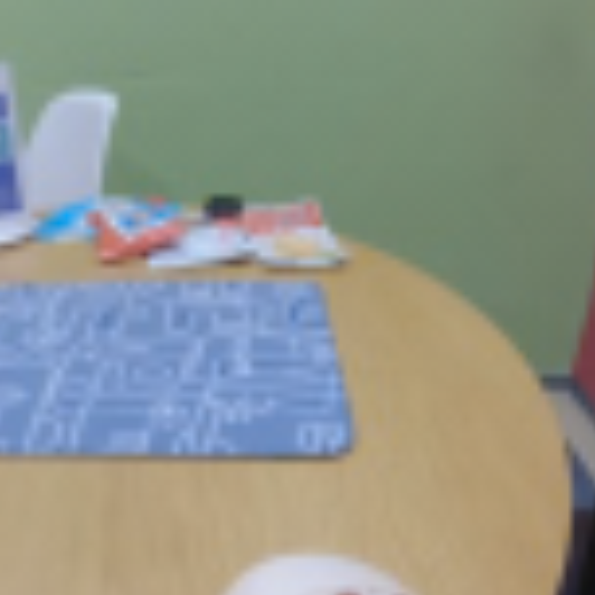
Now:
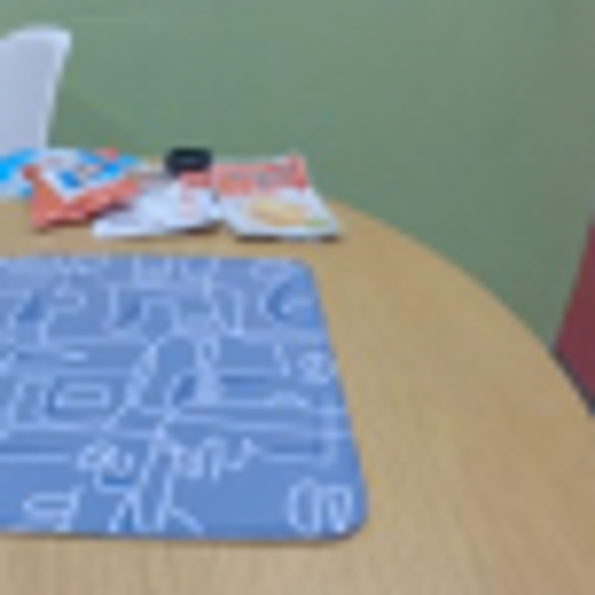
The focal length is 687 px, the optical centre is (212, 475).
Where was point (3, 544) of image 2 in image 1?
[96, 463]
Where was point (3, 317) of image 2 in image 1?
[84, 323]
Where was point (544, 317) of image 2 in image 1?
[554, 347]
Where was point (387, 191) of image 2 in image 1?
[407, 232]
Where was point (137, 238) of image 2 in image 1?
[184, 268]
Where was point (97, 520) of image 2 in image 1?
[164, 446]
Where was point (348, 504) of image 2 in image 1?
[340, 436]
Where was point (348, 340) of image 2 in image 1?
[348, 335]
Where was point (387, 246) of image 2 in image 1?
[384, 269]
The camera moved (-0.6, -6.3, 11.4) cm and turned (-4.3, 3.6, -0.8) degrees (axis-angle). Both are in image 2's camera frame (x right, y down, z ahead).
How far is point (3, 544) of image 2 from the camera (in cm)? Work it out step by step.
In image 1: (96, 463)
Lens distortion: too large to triangulate
Depth by eye: about 26.1 cm
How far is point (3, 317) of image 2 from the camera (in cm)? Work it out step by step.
In image 1: (84, 323)
Lens distortion: too large to triangulate
Depth by eye: about 38.4 cm
